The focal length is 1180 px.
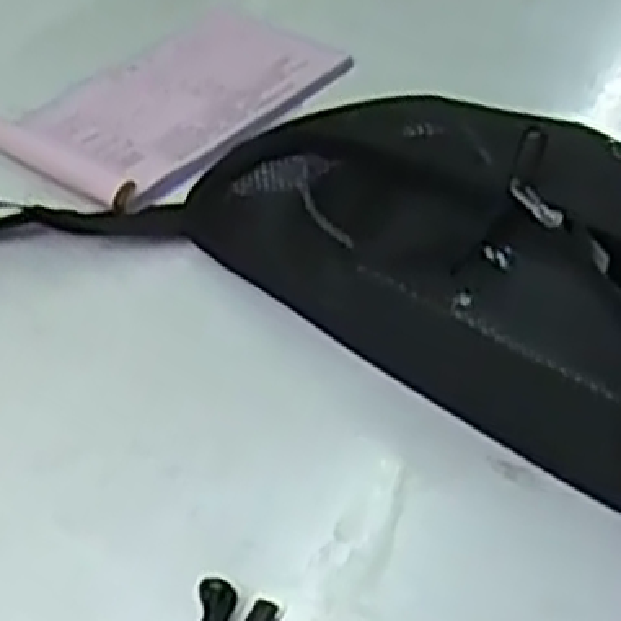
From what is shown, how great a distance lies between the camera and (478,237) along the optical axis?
1.561ft

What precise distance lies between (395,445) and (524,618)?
8.6 cm

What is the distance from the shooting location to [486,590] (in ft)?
1.458

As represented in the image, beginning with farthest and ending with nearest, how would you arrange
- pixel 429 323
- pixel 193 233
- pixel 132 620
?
pixel 193 233 > pixel 429 323 > pixel 132 620

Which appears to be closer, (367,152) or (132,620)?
(132,620)

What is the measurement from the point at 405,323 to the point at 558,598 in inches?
4.68

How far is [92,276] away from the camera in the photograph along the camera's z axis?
0.561 m

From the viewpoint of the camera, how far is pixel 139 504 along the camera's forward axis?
47.2 cm

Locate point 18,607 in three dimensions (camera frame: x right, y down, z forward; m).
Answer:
(-0.106, 0.107, 0.437)

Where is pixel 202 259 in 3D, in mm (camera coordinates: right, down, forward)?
(-51, -24, 559)

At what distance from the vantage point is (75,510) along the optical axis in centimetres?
46.9

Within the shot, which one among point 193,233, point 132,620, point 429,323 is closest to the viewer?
point 132,620

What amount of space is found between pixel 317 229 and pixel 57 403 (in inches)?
5.58

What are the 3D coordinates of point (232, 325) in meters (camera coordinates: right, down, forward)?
(-0.036, 0.006, 0.541)

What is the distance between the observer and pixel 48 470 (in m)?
0.482

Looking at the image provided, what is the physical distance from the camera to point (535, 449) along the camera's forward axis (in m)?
0.474

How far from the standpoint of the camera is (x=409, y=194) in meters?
0.494

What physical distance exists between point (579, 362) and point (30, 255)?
0.887 feet

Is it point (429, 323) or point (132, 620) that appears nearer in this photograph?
point (132, 620)

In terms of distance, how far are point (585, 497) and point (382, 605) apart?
90 mm

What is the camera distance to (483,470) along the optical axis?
0.484m

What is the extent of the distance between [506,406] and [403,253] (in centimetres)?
7.3
